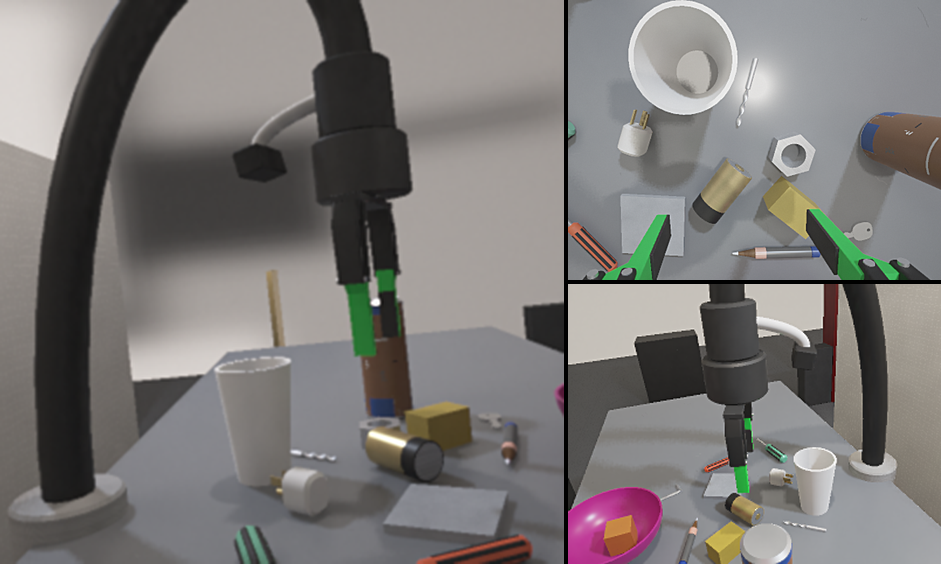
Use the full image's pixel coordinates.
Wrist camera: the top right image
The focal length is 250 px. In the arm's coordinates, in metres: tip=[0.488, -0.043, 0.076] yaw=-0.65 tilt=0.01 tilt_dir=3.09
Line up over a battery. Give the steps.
Battery: pixel (721, 191)
Where the gripper would land: (733, 183)
Error right in the image ≈ -0.012 m
Error up in the image ≈ -0.008 m
Image right, in the arm's axes = (cos(yaw), sin(yaw)) = (cos(-0.65), sin(-0.65)) = (0.796, -0.605)
Image up, in the arm's axes = (-sin(yaw), cos(yaw)) = (0.605, 0.796)
Move = error right · image right + error up · image up = -0.012 · (0.796, -0.605) + (-0.008) · (0.605, 0.796) = (-0.014, 0.001) m
New position = tip + move = (0.488, -0.043) + (-0.014, 0.001) = (0.474, -0.042) m
Distance to move = √((-0.014)² + 0.001²) = 0.014 m
Lined up before the move (within 0.02 m)? 0.014 < 0.02, so yes
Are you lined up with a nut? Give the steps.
Nut: pixel (801, 159)
Where the gripper would land: (733, 183)
Error right in the image ≈ 0.071 m
Error up in the image ≈ 0.017 m
Image right, in the arm's axes = (cos(yaw), sin(yaw)) = (cos(-0.65), sin(-0.65)) = (0.796, -0.605)
Image up, in the arm's axes = (-sin(yaw), cos(yaw)) = (0.605, 0.796)
Move = error right · image right + error up · image up = 0.071 · (0.796, -0.605) + 0.017 · (0.605, 0.796) = (0.067, -0.029) m
New position = tip + move = (0.488, -0.043) + (0.067, -0.029) = (0.555, -0.072) m
Distance to move = √(0.067² + (-0.029)²) = 0.073 m
Lined up (within 0.02 m)? 0.073 ≥ 0.02, so no
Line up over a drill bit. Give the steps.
Drill bit: pixel (747, 88)
Where the gripper would land: (733, 183)
Error right in the image ≈ 0.018 m
Error up in the image ≈ 0.090 m
Image right, in the arm's axes = (cos(yaw), sin(yaw)) = (cos(-0.65), sin(-0.65)) = (0.796, -0.605)
Image up, in the arm's axes = (-sin(yaw), cos(yaw)) = (0.605, 0.796)
Move = error right · image right + error up · image up = 0.018 · (0.796, -0.605) + 0.090 · (0.605, 0.796) = (0.069, 0.061) m
New position = tip + move = (0.488, -0.043) + (0.069, 0.061) = (0.557, 0.018) m
Distance to move = √(0.069² + 0.061²) = 0.092 m
Lined up before the move (within 0.02 m)? 0.092 ≥ 0.02, so no
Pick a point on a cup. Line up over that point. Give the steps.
Cup: pixel (683, 57)
Where the gripper would land: (733, 183)
Error right in the image ≈ -0.044 m
Error up in the image ≈ 0.122 m
Image right, in the arm's axes = (cos(yaw), sin(yaw)) = (cos(-0.65), sin(-0.65)) = (0.796, -0.605)
Image up, in the arm's axes = (-sin(yaw), cos(yaw)) = (0.605, 0.796)
Move = error right · image right + error up · image up = -0.044 · (0.796, -0.605) + 0.122 · (0.605, 0.796) = (0.039, 0.124) m
New position = tip + move = (0.488, -0.043) + (0.039, 0.124) = (0.527, 0.081) m
Distance to move = √(0.039² + 0.124²) = 0.130 m
Lined up before the move (within 0.02 m)? 0.130 ≥ 0.02, so no
